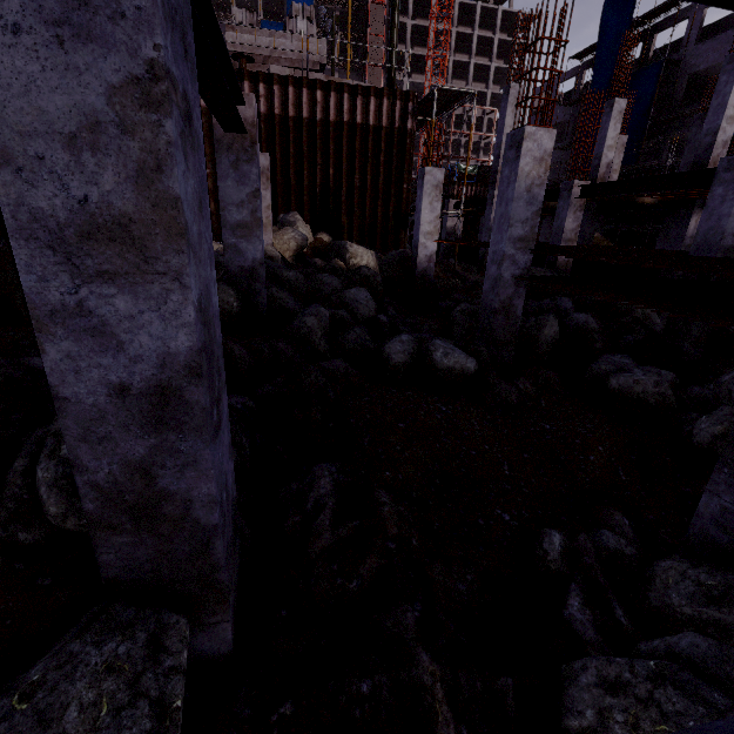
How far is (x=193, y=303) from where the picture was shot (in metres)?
1.61

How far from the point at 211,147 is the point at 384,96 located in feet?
21.9

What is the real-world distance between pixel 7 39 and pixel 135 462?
63.6 inches

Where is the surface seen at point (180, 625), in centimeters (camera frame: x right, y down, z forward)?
(-97, 134, 195)

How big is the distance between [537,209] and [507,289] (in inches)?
58.7

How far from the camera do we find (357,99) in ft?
46.0

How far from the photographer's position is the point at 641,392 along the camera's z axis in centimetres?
676

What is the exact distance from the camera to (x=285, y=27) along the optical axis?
15.4 m

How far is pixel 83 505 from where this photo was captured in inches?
71.9

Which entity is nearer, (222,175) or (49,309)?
(49,309)

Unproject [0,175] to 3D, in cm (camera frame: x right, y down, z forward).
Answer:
(-129, -67, 134)

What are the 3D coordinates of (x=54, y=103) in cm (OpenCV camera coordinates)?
(-107, -90, 130)

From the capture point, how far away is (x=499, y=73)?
7102cm

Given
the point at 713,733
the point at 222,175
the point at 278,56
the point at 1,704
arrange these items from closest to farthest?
1. the point at 713,733
2. the point at 1,704
3. the point at 222,175
4. the point at 278,56

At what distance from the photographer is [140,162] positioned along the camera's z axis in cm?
140

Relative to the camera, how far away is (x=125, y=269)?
4.96 ft

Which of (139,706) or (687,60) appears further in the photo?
(687,60)

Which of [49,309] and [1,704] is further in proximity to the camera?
[1,704]

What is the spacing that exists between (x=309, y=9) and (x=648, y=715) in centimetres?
2155

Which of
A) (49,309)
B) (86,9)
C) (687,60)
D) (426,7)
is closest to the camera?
(86,9)

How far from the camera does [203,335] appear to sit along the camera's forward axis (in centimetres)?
179

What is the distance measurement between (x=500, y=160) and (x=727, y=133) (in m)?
7.31

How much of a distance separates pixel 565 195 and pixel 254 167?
10.8 metres
